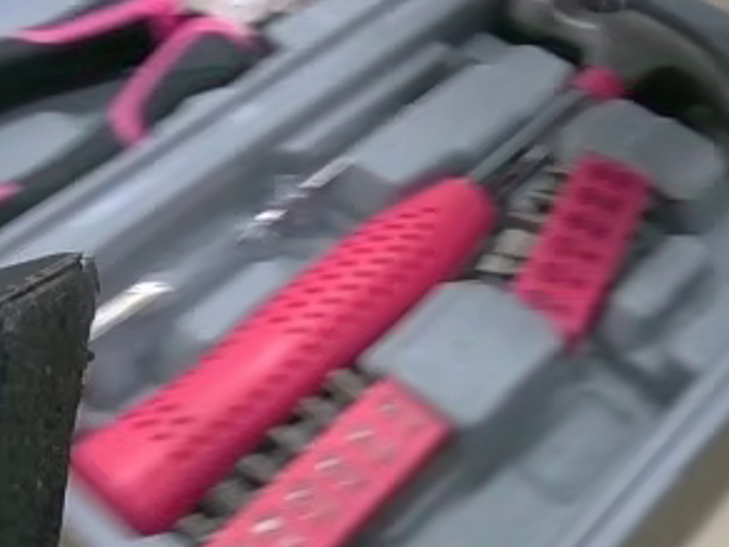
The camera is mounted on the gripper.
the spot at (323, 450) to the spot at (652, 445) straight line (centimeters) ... 7
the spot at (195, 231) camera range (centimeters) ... 23
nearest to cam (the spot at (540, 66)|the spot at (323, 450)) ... spot at (323, 450)
